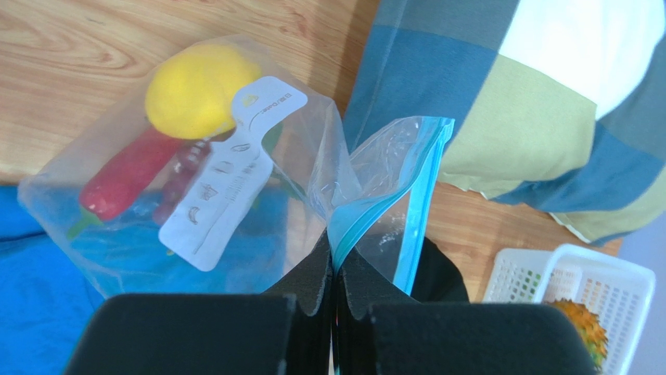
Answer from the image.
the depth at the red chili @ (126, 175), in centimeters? about 26.4 cm
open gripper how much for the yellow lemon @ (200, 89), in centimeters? about 6.4 cm
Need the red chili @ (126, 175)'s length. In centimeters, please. about 10.9 cm
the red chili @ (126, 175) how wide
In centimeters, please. about 3.5 cm
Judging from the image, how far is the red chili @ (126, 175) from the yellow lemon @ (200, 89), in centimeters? about 9.0 cm
